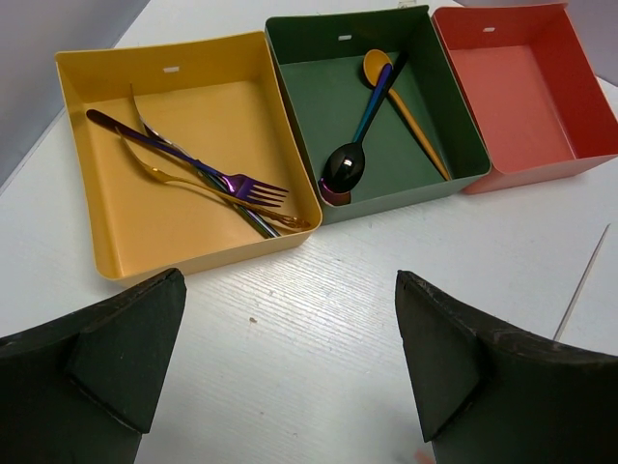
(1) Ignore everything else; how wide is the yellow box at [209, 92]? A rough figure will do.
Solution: ~18 cm
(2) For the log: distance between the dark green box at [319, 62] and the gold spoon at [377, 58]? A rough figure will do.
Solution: ~7 cm
